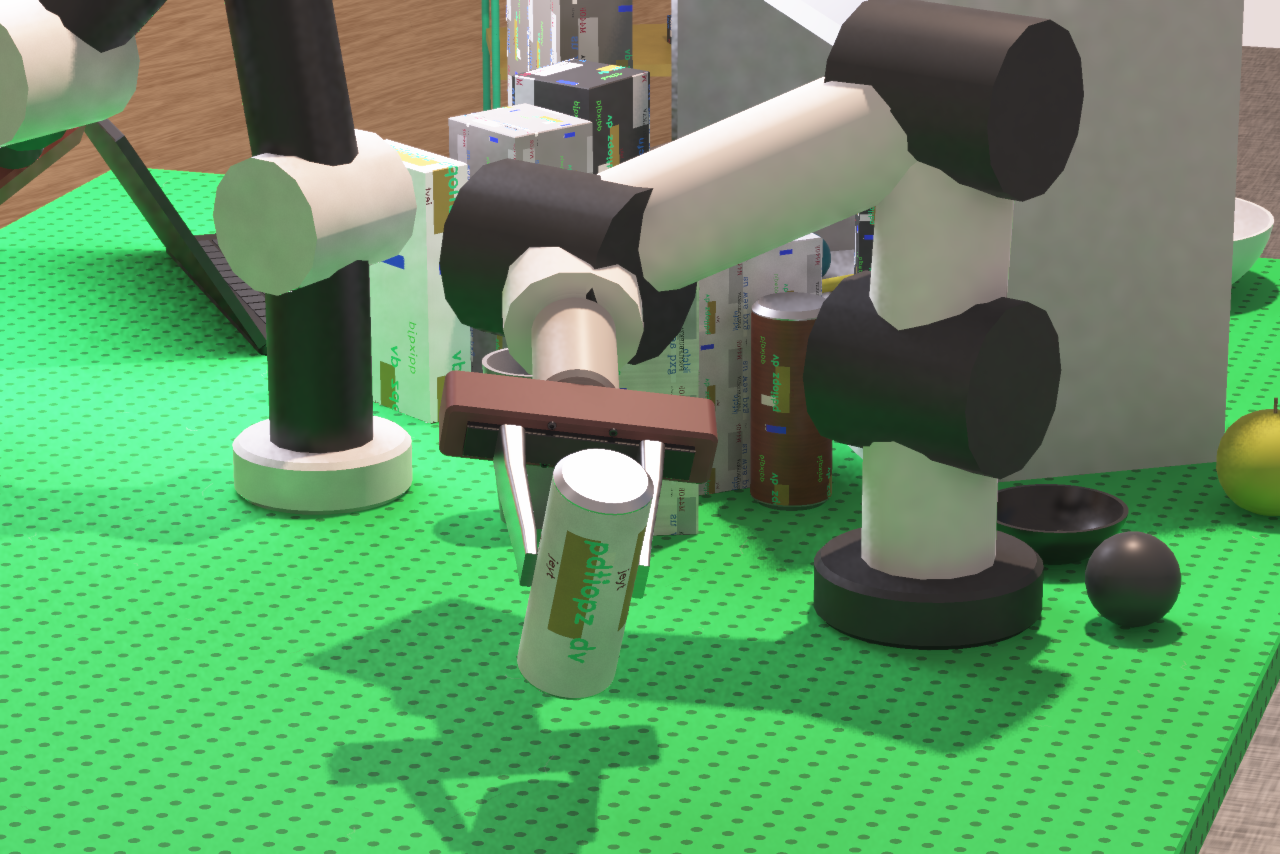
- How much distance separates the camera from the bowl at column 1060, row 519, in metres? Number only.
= 2.46
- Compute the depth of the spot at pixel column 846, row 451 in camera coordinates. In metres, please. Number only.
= 2.63
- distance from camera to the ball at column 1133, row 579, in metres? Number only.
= 2.28
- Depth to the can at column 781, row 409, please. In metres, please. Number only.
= 2.49
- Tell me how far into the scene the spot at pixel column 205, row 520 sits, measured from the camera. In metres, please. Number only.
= 2.50
